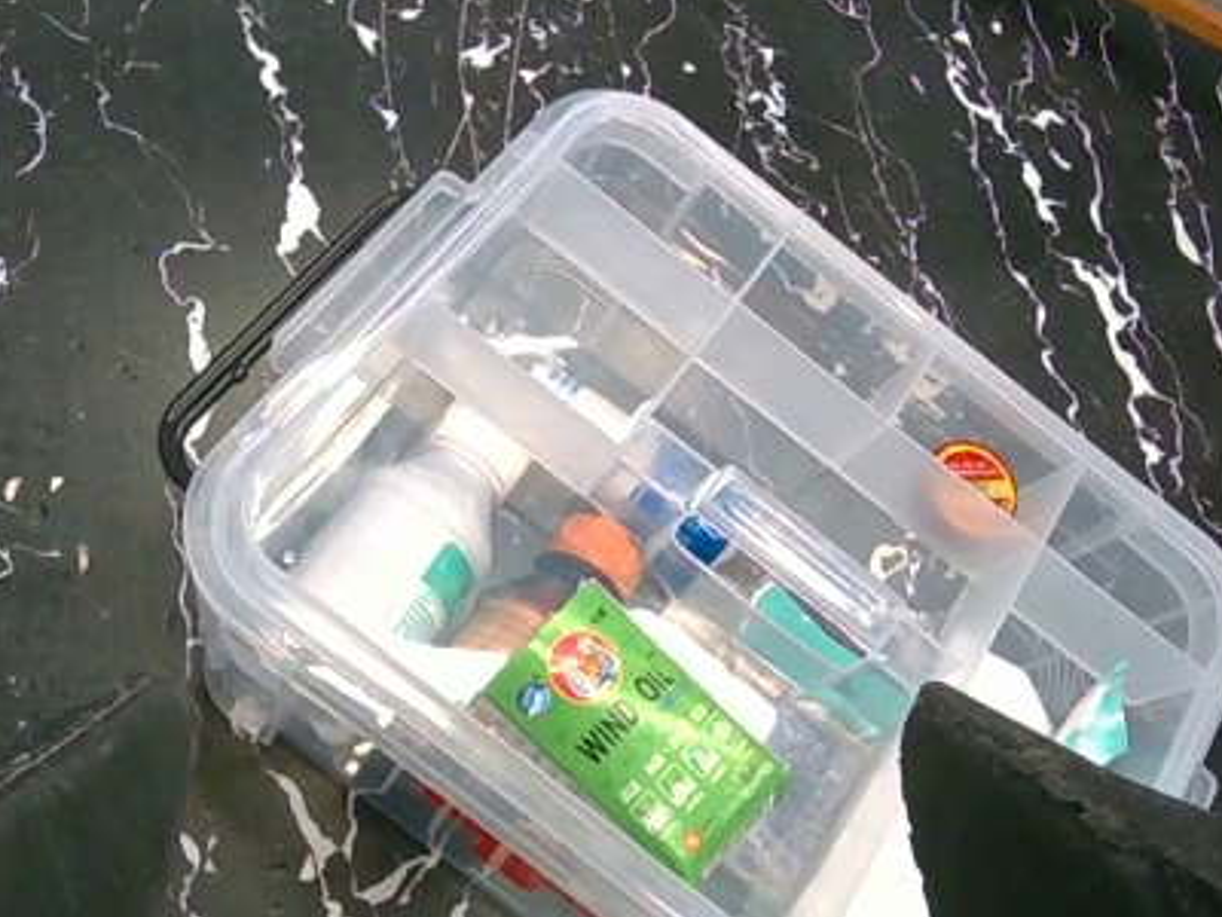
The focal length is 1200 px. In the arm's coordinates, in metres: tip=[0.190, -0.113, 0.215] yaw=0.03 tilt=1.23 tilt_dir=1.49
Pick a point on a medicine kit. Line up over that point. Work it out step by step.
Medicine kit: pixel (526, 380)
Where the gripper would land: (343, 862)
Gap right in the image ≈ 0.019 m
Gap up in the image ≈ 0.088 m
Image right, in the arm's axes = (cos(yaw), sin(yaw)) = (cos(0.03), sin(0.03)) = (1.000, 0.030)
Image up, in the arm's axes = (-sin(yaw), cos(yaw)) = (-0.030, 1.000)
Move = gap right · image right + gap up · image up = 0.019 · (1.000, 0.030) + 0.088 · (-0.030, 1.000) = (0.016, 0.089) m
Target = tip + move = (0.190, -0.113) + (0.016, 0.089) = (0.206, -0.024) m
Distance to move = √(0.016² + 0.089²) = 0.090 m
Lined up to begin with (within 0.02 m)? 0.090 ≥ 0.02, so no
